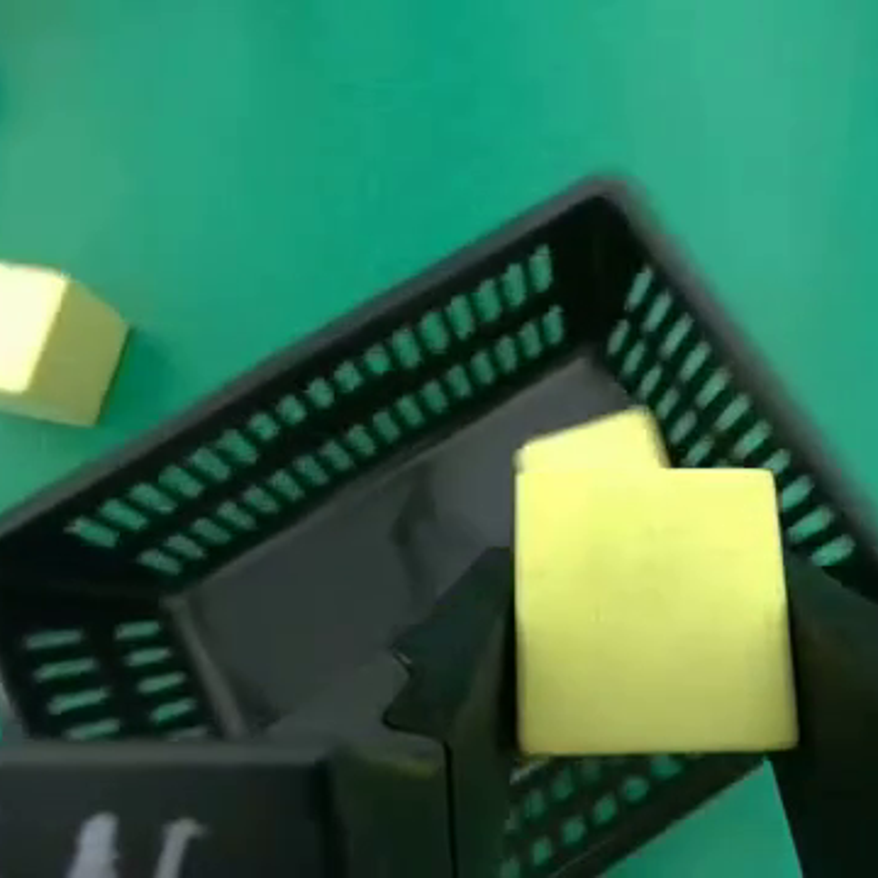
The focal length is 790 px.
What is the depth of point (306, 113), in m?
0.237
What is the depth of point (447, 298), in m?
0.166
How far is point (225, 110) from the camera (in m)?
0.240
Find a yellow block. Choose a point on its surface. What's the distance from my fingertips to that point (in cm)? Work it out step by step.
Where the fingertips would meet: pixel (629, 576), depth ≈ 10.9 cm
Yellow block: pixel (649, 608), depth ≈ 8.5 cm
Forward = object depth − fingertip depth = 8.5 − 10.9 = -2.4 cm
Right of the fingertips ≈ 0.0 cm
Down from the fingertips ≈ -0.1 cm
Straight-line distance = √(forward² + right² + down²) = √((-2.4)² + 0.0² + (-0.1)²) = 2.4 cm
